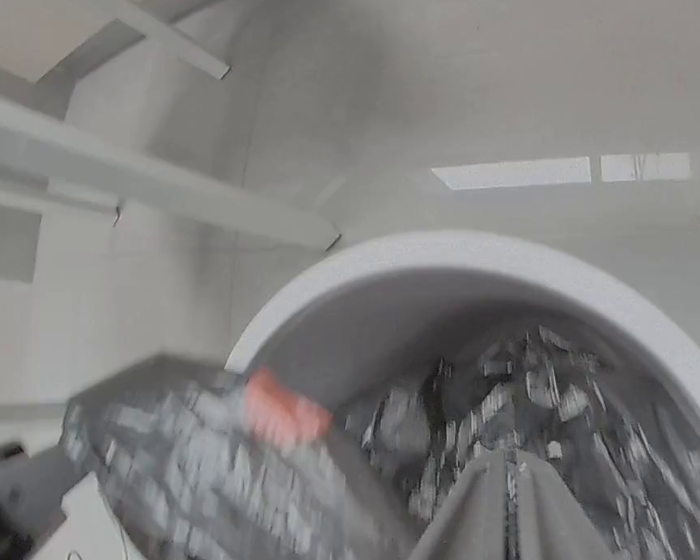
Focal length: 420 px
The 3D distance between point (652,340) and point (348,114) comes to 45.2 cm.
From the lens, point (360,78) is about 48.6 cm away.
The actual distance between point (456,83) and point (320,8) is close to 27.4 cm.
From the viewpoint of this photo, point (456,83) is 41.2 cm away.
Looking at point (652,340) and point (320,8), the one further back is point (320,8).
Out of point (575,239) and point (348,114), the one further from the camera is point (348,114).
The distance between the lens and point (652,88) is 29.4 cm.
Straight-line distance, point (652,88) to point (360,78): 33.6 cm.
